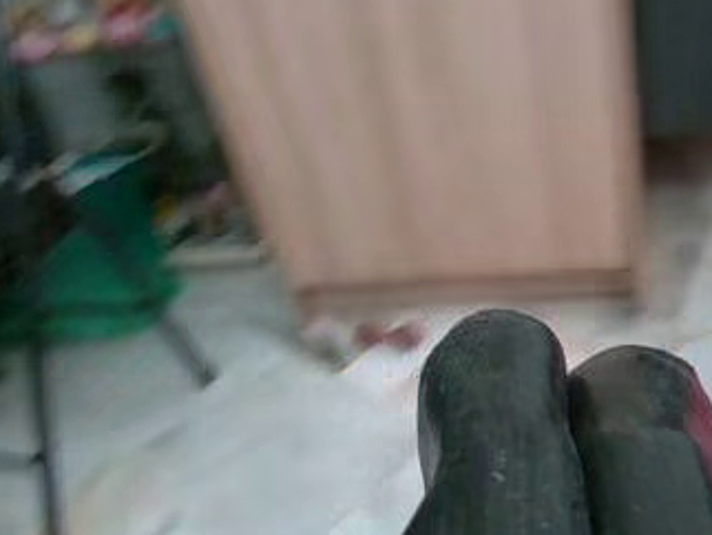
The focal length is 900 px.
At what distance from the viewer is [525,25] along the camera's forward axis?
1.131 metres

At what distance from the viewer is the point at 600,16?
3.602ft

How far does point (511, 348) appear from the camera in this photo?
0.292 feet

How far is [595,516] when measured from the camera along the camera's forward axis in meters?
0.065

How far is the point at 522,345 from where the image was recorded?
0.090 metres

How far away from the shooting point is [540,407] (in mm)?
78
